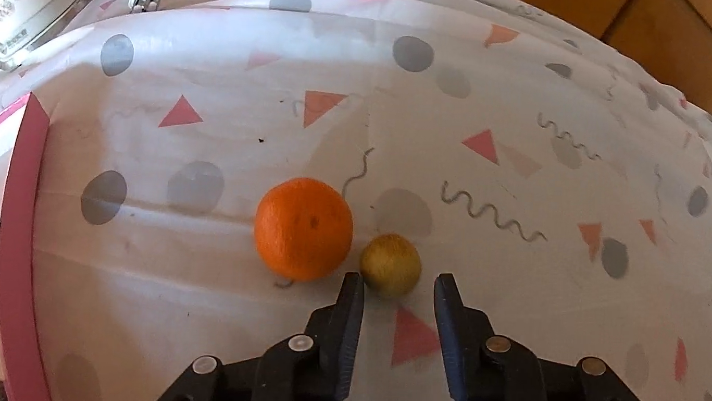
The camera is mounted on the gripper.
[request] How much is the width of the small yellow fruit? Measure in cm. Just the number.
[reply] 2.5
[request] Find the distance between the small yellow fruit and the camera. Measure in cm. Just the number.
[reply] 12.0
